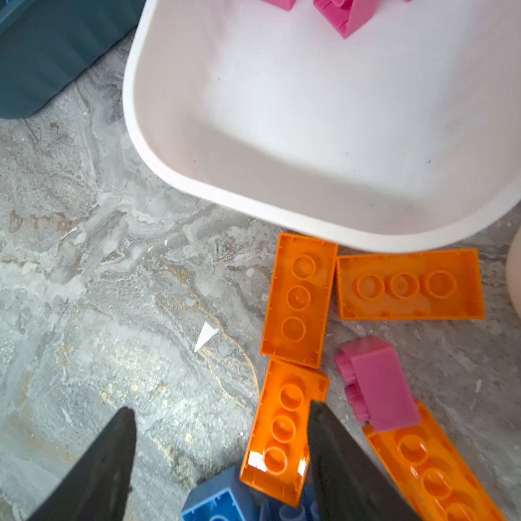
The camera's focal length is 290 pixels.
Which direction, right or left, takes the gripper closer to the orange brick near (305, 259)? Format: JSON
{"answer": "right"}

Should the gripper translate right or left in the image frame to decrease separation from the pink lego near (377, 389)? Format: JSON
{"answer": "right"}

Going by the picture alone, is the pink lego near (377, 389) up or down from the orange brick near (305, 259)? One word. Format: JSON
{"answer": "down"}

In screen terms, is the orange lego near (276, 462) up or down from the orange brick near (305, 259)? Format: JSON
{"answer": "down"}

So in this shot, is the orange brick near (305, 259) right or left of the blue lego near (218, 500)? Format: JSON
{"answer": "right"}

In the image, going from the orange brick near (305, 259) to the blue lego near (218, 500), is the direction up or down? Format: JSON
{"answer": "down"}

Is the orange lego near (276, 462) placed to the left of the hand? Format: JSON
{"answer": false}

